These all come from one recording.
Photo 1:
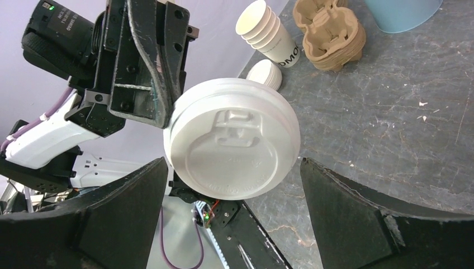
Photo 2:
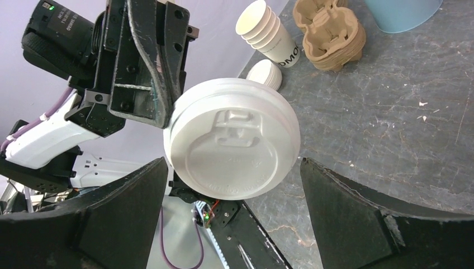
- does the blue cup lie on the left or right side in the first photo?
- right
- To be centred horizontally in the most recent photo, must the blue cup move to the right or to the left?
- left
